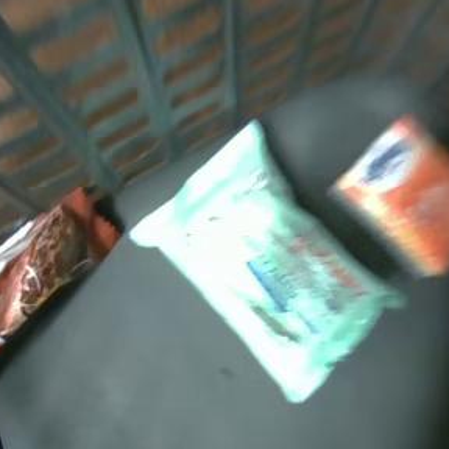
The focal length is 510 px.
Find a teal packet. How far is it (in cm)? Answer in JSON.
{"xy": [296, 298], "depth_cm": 25.3}
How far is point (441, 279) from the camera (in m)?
0.29
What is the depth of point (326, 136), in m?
0.29
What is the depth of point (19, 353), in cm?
27.5
